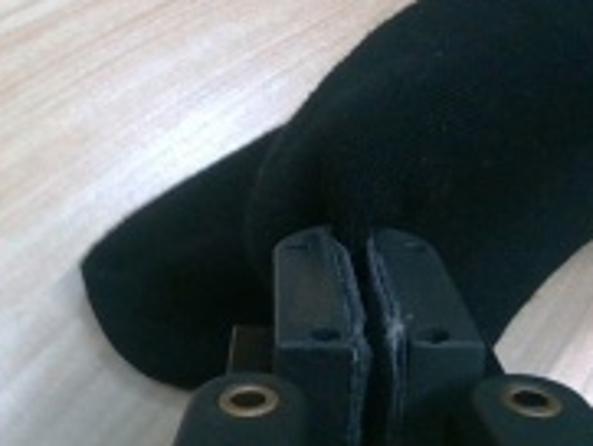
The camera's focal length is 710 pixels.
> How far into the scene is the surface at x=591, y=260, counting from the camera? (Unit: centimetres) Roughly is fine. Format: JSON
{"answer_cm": 22}
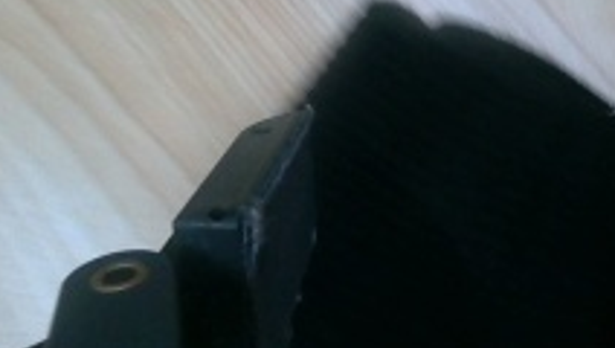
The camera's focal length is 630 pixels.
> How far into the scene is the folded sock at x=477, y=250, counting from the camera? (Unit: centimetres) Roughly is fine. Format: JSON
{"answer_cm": 11}
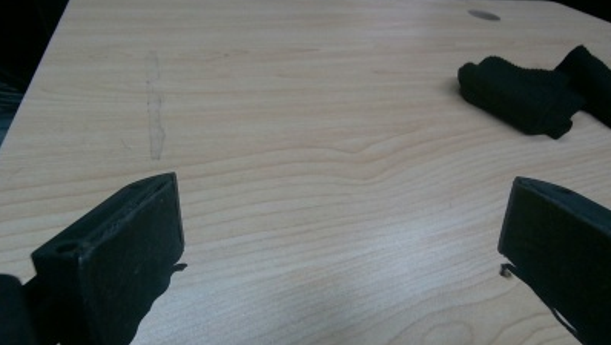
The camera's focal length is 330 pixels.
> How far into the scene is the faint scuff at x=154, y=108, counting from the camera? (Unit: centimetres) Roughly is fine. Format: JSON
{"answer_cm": 23}
